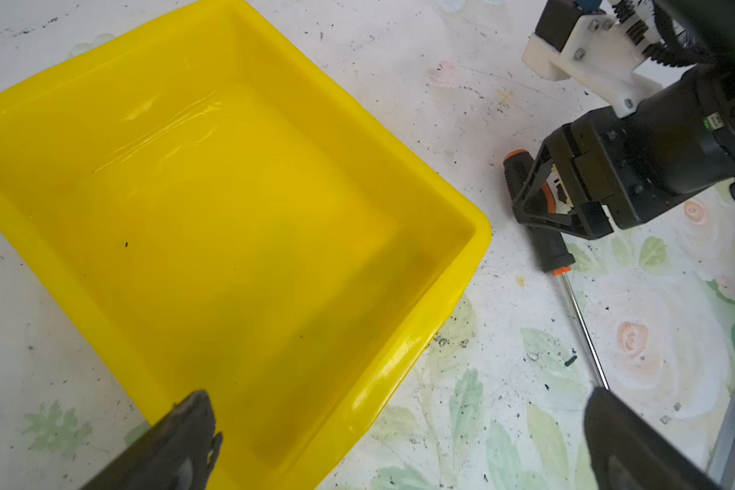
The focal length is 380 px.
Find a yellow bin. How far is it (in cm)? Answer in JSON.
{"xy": [255, 253], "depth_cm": 26.2}
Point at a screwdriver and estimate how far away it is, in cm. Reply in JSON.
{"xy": [556, 258], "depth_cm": 29.1}
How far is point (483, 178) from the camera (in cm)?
33.0
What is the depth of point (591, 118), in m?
0.225
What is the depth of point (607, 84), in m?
0.229
